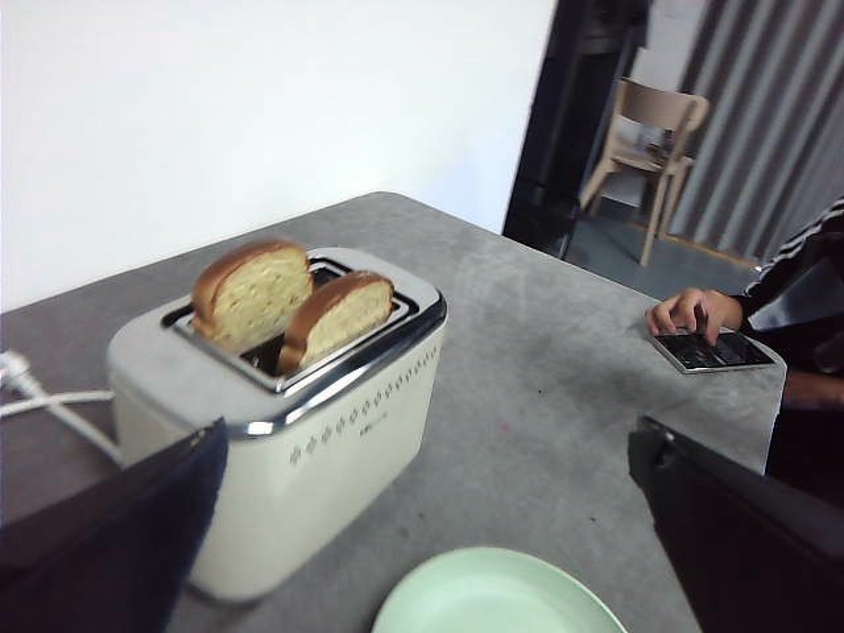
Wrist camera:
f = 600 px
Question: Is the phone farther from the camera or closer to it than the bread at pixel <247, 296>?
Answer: farther

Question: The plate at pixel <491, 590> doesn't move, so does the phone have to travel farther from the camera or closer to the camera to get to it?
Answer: closer

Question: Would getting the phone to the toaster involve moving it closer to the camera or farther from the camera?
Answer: closer

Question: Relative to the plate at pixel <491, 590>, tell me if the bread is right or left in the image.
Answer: left

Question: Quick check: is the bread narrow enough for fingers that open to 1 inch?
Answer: no

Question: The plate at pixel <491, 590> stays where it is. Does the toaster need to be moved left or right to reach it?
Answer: right

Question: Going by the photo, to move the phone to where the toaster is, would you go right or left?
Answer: left

